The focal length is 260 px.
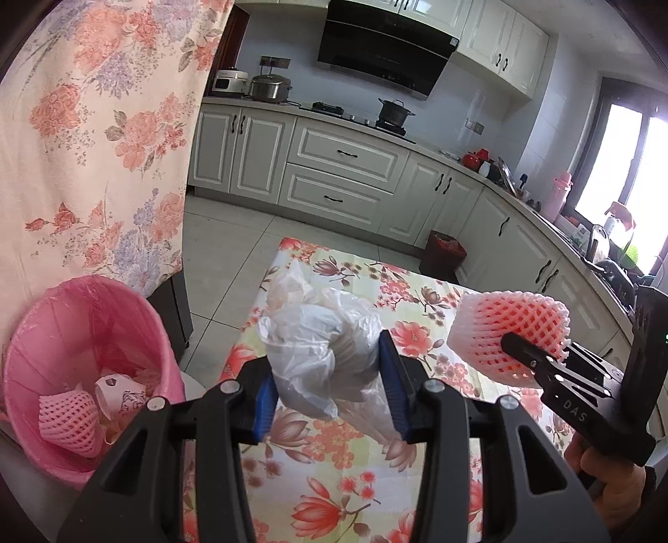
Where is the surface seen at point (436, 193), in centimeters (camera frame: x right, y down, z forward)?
(70.7, -55.4, 159.4)

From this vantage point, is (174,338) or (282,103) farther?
(282,103)

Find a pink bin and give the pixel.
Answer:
(63, 335)

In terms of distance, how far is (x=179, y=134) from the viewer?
0.428 meters

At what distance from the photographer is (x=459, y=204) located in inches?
63.52

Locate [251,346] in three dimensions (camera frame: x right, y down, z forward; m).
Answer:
(-0.104, 0.091, 0.312)

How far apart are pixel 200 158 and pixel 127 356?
1.726 m

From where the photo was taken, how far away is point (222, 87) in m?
1.377

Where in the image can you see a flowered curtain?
(96,138)

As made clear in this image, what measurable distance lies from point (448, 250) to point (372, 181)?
67.1cm

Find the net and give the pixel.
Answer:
(507, 327)

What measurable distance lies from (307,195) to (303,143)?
14.36 inches

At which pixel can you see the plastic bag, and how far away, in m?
[321,354], 0.100 m

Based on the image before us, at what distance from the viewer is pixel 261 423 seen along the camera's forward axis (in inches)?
2.64

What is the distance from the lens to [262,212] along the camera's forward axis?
1.827 metres

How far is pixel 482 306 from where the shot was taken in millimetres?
220

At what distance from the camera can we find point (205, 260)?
1.288 m

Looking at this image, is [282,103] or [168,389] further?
[282,103]

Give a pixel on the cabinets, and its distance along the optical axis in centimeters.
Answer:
(334, 167), 156.7 centimeters

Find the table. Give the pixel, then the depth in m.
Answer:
(334, 484), 0.204 m

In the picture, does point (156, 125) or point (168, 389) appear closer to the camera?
point (168, 389)

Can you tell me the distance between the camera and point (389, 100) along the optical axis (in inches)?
65.77

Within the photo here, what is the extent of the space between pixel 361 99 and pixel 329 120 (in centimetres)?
60.9
